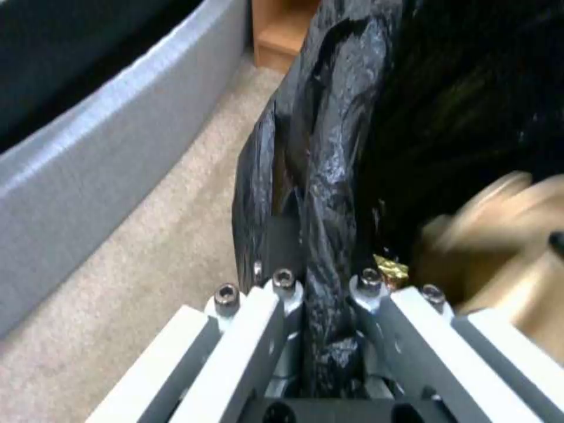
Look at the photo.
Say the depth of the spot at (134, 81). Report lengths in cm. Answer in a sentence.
The spot at (134, 81) is at a depth of 49.3 centimeters.
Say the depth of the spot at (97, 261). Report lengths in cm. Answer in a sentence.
The spot at (97, 261) is at a depth of 51.8 centimeters.
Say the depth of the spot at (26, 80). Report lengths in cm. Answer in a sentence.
The spot at (26, 80) is at a depth of 38.2 centimeters.
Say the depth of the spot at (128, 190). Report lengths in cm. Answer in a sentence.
The spot at (128, 190) is at a depth of 53.8 centimeters.
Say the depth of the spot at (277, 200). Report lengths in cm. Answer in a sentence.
The spot at (277, 200) is at a depth of 12.8 centimeters.
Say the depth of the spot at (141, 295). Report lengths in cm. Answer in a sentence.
The spot at (141, 295) is at a depth of 48.8 centimeters.
